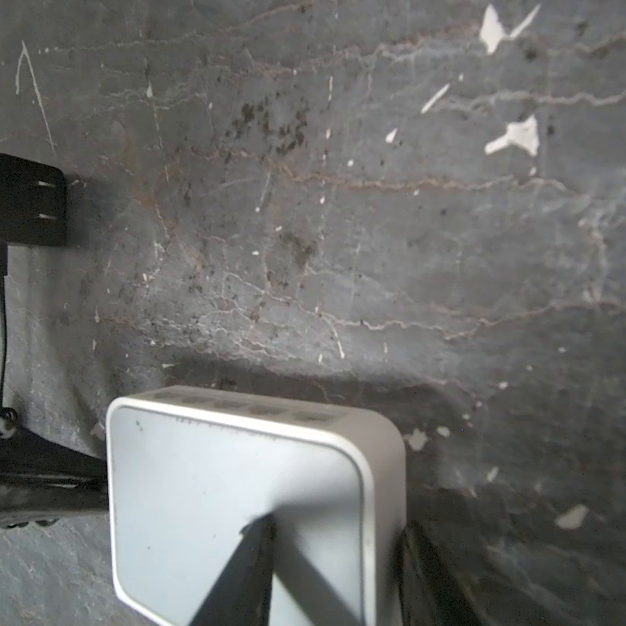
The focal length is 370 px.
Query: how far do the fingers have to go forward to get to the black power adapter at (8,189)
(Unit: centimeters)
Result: Roughly 10.7 centimetres.
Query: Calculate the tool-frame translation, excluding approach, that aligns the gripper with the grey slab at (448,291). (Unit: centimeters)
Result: You'd move 2.9 centimetres right and 5.4 centimetres up.
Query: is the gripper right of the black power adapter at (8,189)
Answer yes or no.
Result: yes
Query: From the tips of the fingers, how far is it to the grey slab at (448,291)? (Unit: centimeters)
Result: My estimate: 6.6 centimetres.
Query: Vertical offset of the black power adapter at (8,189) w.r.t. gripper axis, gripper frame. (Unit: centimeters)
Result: Around 6.7 centimetres up, I think.
